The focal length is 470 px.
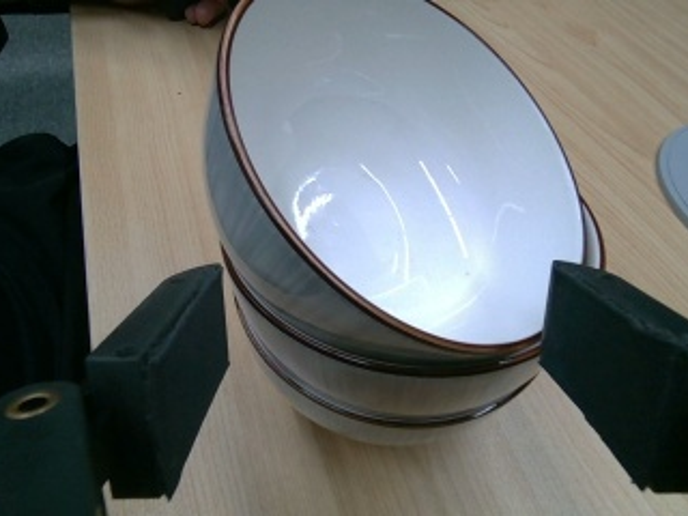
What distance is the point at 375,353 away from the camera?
0.340 feet

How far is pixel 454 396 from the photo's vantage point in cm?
11.6

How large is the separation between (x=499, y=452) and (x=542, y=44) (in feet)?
1.151

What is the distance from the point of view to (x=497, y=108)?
0.161 meters

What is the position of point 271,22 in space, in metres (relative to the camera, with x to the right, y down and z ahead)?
(-0.020, -0.066, 0.130)

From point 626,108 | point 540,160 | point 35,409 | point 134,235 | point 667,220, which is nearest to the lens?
point 35,409

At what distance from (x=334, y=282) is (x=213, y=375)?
0.029 m

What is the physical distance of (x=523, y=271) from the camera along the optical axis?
147 mm

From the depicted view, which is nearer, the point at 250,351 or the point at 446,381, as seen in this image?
the point at 446,381

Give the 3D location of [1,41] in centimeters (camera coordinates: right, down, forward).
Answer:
(-26.4, -16.6, 35.7)

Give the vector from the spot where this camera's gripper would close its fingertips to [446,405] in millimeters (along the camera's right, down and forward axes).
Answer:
(17, 31, 8)

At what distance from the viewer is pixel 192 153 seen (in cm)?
28.6

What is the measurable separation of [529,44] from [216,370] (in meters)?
0.412

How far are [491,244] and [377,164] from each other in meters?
0.047

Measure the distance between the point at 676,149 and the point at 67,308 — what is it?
402mm

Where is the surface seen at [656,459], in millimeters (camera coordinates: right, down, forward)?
(46, 30, 69)

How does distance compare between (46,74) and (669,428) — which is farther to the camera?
(46,74)

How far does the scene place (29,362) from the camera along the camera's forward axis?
240mm

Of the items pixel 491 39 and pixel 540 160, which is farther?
pixel 491 39

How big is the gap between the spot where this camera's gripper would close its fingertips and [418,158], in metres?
0.069

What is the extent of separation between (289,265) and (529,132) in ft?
0.348

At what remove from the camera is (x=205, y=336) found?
84 mm

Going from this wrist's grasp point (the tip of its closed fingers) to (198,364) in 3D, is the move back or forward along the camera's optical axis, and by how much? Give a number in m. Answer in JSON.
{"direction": "back", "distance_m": 0.031}

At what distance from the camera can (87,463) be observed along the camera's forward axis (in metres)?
0.052

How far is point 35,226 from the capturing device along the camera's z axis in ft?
0.977

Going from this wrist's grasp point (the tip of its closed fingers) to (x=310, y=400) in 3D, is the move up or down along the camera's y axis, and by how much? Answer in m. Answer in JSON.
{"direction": "down", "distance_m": 0.035}

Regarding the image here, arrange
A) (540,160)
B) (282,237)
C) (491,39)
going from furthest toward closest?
1. (491,39)
2. (540,160)
3. (282,237)
